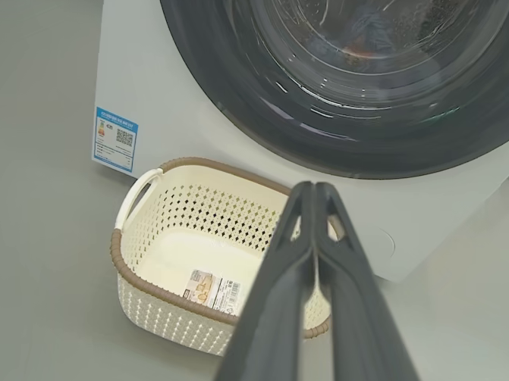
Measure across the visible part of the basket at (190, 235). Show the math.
Physical size: about 23.9 cm
Edge pixels: (152, 332), (219, 163)
Size in the image = sqrt((219 - 152)^2 + (332 - 163)^2) = 182 px
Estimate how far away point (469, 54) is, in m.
0.446
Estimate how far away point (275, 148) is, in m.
0.498
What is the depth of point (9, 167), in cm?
56.2
